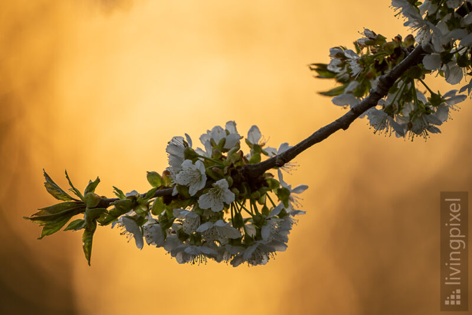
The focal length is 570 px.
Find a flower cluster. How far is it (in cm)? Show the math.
Location: (215, 203)
Opposite edges: (110, 211), (307, 187)
Size in the image = √((307 - 110)² + (211 - 187)²) = 198 px
Actual size ≈ 14.2 cm
Distance = focal length · actual size / size in the image = 570 · 14.2 / 198 = 40.9 cm
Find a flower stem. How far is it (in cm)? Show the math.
Location: (399, 91)
Opposite edges: (390, 104), (405, 80)
Size in the image = √((405 - 390)² + (104 - 80)²) = 28 px
Actual size ≈ 2.1 cm
Distance = focal length · actual size / size in the image = 570 · 2.1 / 28 = 42.8 cm
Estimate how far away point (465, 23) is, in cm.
36.4
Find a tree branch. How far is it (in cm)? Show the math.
Location: (321, 132)
Opposite edges: (99, 205), (425, 54)
Size in the image = √((425 - 99)² + (205 - 54)²) = 359 px
Actual size ≈ 24.7 cm
Distance = focal length · actual size / size in the image = 570 · 24.7 / 359 = 39.2 cm
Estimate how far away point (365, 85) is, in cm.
45.0
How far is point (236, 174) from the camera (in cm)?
40.5
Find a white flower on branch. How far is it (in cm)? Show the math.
Location: (258, 253)
Opposite edges: (230, 262), (285, 244)
Size in the image = √((285 - 230)² + (262 - 244)²) = 58 px
Actual size ≈ 4.2 cm
Distance = focal length · actual size / size in the image = 570 · 4.2 / 58 = 41.3 cm
